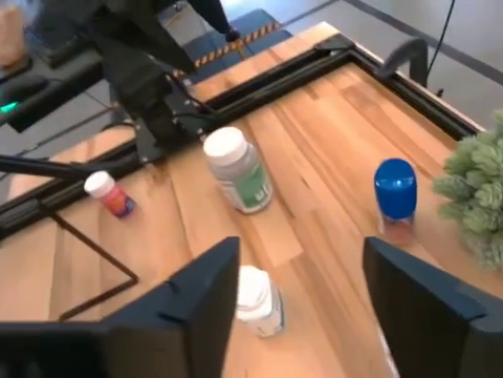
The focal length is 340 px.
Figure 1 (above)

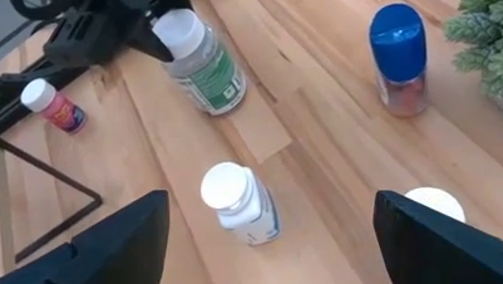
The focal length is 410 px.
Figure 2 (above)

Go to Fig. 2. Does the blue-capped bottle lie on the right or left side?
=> Right.
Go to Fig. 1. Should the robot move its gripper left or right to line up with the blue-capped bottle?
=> Right.
